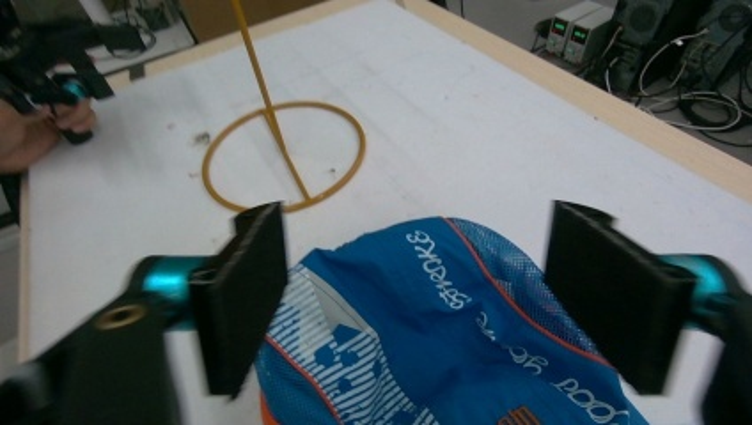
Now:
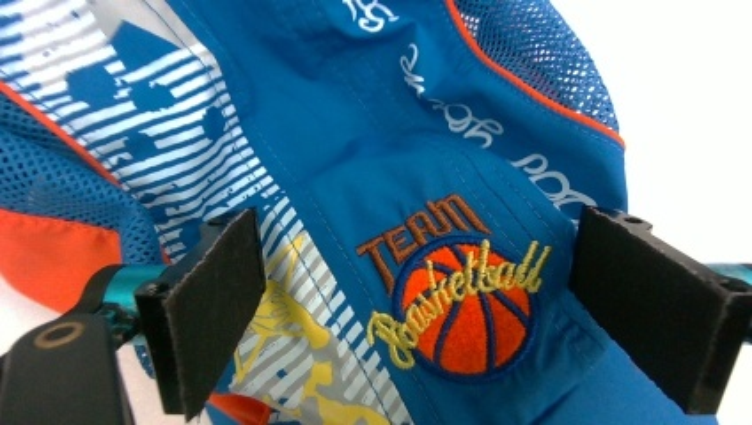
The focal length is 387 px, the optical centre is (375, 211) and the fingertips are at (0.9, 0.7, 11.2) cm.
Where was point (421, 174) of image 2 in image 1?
[501, 392]
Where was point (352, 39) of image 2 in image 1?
[446, 313]
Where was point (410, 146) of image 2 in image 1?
[491, 374]
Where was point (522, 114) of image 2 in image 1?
[557, 353]
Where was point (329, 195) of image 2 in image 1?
[445, 407]
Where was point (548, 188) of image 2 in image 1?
[581, 399]
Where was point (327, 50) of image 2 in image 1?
[433, 319]
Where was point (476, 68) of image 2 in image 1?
[523, 324]
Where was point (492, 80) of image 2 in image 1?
[535, 333]
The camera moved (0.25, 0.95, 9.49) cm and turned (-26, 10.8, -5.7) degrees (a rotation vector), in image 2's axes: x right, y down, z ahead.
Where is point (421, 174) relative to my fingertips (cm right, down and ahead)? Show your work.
Same point in image 1: (501, 392)
Lens distortion: small, but the parallax is too slight for a reliable depth
Depth by eye ≈ 10.0 cm
Right of the camera = (x − centre x) × depth / focal length = (421 − 375) × 10.0 / 387 = 1.2 cm
Down from the camera = (y − centre y) × depth / focal length = (174 − 211) × 10.0 / 387 = -1.0 cm
From the fingertips = (right, down, depth) − fingertips = (1.2, -1.0, 10.0) − (0.9, 0.7, 11.2) = (0.3, -1.7, -1.2) cm
Between the fingers? no
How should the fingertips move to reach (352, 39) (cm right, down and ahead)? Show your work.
Same point in image 1: (446, 313)
Lens distortion: small
Without the rotation = (446, 313) rotated by (26, -10.8, 5.7) degrees = (369, 136)
Parallax in y = 136 − 39 = 97 px
Pixels from centre = 136 − 211 = -75 px
Depth = (focal length × move down − pixels from centre × move ahead) / parallax = (387 × 0.95 − (-75) × 9.49) / 97 = (367.65 − (-711.75)) / 97 = 1079.4 / 97 = 11.1 cm
Right of the camera = (x − centre x) × depth / focal length = (352 − 375) × 11.1 / 387 = -0.7 cm
Down from the camera = (y − centre y) × depth / focal length = (39 − 211) × 11.1 / 387 = -4.9 cm
From the fingertips = (right, down, depth) − fingertips = (-0.7, -4.9, 11.1) − (0.9, 0.7, 11.2) = (-1.6, -5.6, -0.1) cm
Between the fingers? no
